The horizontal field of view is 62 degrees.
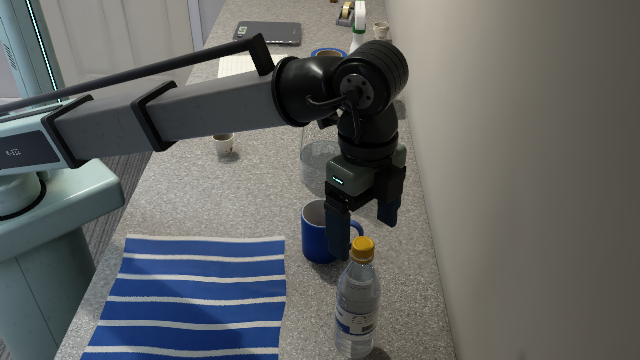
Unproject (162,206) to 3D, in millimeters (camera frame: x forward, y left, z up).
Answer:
(1098, 325, -55)

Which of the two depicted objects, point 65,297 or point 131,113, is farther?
point 65,297

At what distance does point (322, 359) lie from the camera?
82.1 centimetres

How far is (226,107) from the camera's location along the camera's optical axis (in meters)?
0.655

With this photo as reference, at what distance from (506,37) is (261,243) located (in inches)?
22.85

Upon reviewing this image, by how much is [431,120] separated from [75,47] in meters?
2.438

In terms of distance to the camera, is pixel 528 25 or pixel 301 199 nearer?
pixel 528 25

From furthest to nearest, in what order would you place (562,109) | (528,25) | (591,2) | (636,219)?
(528,25), (562,109), (591,2), (636,219)

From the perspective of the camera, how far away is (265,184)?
3.813 ft

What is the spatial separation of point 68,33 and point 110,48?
0.726 feet

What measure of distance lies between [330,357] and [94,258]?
1689 mm

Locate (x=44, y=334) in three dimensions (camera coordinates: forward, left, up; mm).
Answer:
(1326, 686, -385)

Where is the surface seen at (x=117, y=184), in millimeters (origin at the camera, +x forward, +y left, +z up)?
(1241, 472, -10)

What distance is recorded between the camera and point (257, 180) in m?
1.173

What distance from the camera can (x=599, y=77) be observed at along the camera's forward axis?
42.4 centimetres

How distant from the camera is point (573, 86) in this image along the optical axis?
469 mm

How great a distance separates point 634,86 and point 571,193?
0.119 m

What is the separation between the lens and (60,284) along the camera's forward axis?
4.191ft

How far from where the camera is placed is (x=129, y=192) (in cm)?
256.2

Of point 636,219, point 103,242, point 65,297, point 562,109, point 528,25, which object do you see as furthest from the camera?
point 103,242

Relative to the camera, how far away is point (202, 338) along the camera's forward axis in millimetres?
845

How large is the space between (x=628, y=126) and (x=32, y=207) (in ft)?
3.737

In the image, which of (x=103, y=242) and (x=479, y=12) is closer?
(x=479, y=12)
